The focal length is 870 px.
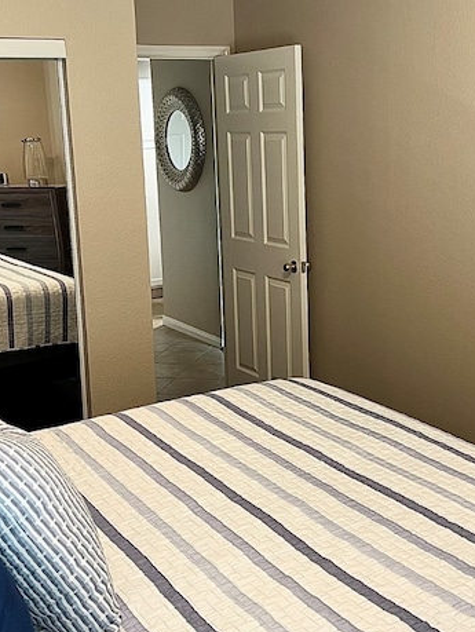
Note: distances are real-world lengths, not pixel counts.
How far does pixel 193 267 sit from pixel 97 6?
2903 millimetres

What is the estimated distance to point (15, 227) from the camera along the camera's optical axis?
3.65 meters

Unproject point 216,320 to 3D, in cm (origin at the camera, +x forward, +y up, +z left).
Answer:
(625, -3, 14)

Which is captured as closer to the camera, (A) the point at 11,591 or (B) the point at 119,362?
(A) the point at 11,591

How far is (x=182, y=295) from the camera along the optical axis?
21.7 feet

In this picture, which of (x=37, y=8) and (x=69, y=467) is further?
(x=37, y=8)

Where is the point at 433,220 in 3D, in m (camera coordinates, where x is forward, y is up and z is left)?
(3.68, 0.41, -0.84)

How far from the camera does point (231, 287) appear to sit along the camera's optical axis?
504cm

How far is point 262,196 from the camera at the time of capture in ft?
15.0

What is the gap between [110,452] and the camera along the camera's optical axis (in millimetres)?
2461

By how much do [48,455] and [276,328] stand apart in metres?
2.87

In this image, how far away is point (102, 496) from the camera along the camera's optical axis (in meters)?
2.19

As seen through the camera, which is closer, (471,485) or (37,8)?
(471,485)

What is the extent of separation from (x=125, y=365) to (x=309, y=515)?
2092mm

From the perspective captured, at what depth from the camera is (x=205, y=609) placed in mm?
1692

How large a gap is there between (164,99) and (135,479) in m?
4.57

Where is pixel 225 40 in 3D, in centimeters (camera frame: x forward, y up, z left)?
(486, 156, 7)

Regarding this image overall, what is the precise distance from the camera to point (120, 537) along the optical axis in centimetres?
198

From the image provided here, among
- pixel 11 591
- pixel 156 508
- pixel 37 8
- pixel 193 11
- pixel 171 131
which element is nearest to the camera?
pixel 11 591

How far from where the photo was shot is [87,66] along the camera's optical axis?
3.69 m

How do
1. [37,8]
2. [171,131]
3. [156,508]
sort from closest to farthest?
[156,508]
[37,8]
[171,131]

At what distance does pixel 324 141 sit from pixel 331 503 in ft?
8.53

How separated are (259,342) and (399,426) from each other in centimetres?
229
